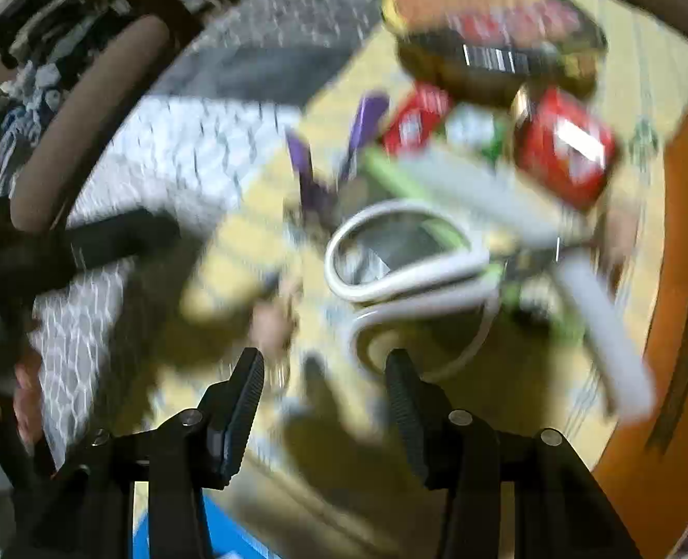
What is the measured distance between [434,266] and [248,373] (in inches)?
3.27

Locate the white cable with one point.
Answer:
(402, 272)

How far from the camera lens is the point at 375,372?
0.507 feet

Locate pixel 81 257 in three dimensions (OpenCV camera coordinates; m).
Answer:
(-0.085, -0.007, 0.079)

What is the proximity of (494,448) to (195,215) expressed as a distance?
0.791ft

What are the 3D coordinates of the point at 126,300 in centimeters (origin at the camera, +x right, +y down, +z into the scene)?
(-18.6, 1.9, 23.0)

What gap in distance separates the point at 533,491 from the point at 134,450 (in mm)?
97

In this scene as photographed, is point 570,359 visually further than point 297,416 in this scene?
No

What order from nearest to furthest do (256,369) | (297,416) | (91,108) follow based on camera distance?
(256,369)
(297,416)
(91,108)

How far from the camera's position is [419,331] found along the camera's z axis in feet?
0.509

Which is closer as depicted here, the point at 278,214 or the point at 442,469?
the point at 442,469

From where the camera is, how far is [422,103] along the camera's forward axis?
0.184 m

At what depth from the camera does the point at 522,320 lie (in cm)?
14.0

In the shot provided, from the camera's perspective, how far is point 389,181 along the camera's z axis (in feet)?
0.499

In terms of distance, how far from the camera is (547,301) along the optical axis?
0.453 ft

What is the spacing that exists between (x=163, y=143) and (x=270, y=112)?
0.138m

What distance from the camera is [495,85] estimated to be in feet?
0.492

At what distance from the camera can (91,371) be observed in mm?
223
